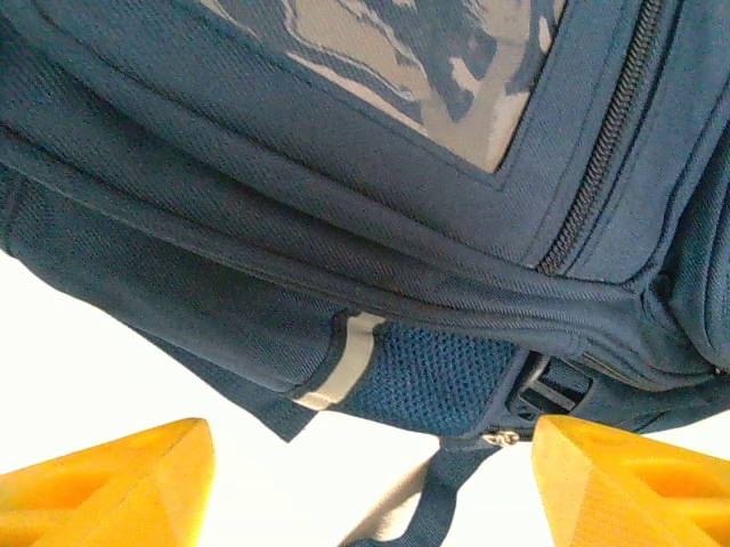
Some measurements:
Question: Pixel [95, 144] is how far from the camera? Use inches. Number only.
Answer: 4.0

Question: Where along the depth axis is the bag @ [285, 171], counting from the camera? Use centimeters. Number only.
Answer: 10.6

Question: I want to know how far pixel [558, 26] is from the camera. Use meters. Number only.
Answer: 0.125

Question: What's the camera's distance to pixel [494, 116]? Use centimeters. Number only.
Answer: 12.4

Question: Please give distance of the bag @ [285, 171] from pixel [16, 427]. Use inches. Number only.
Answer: 6.1

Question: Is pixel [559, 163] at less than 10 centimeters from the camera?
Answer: no

